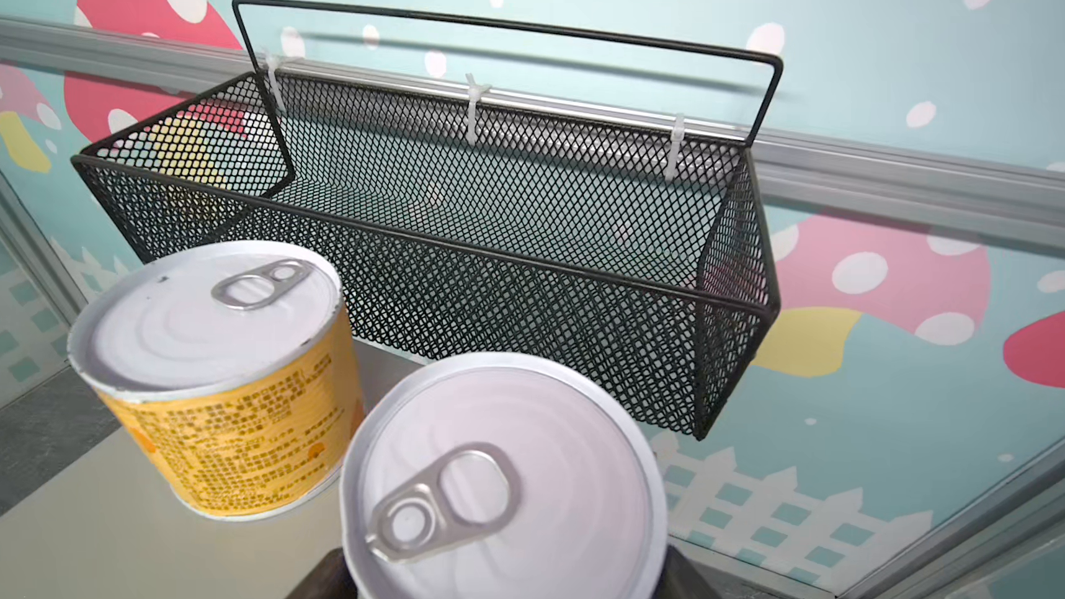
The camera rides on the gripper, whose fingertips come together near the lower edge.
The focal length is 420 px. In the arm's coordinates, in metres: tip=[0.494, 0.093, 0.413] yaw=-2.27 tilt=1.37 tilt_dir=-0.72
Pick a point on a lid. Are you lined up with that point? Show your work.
Lid: at (503, 503)
Spot straight below the gripper: (499, 576)
Gap right in the picture ≈ 0.000 m
Gap up in the picture ≈ 0.008 m
Picture right, in the arm's axes = (cos(yaw), sin(yaw)) = (cos(-2.27), sin(-2.27)) = (-0.644, -0.765)
Picture up, in the arm's axes = (-sin(yaw), cos(yaw)) = (0.765, -0.644)
Move = gap right * picture right + gap up * picture up = 0.000 * (-0.644, -0.765) + 0.008 * (0.765, -0.644) = (0.006, -0.005) m
Goal = tip + move = (0.494, 0.093) + (0.006, -0.005) = (0.500, 0.088) m
Distance to move = sqrt(0.006^2 + (-0.005)^2) = 0.008 m
Lined up (within 0.02 m)? 0.008 < 0.02, so yes
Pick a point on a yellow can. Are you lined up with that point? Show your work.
Yellow can: at (209, 348)
Spot straight below the gripper: (499, 576)
Gap right in the picture ≈ -0.086 m
Gap up in the picture ≈ 0.053 m
Picture right, in the arm's axes = (cos(yaw), sin(yaw)) = (cos(-2.27), sin(-2.27)) = (-0.644, -0.765)
Picture up, in the arm's axes = (-sin(yaw), cos(yaw)) = (0.765, -0.644)
Move = gap right * picture right + gap up * picture up = -0.086 * (-0.644, -0.765) + 0.053 * (0.765, -0.644) = (0.096, 0.032) m
Goal = tip + move = (0.494, 0.093) + (0.096, 0.032) = (0.590, 0.125) m
Distance to move = sqrt(0.096^2 + 0.032^2) = 0.101 m
Lined up (within 0.02 m)? 0.101 >= 0.02, so no
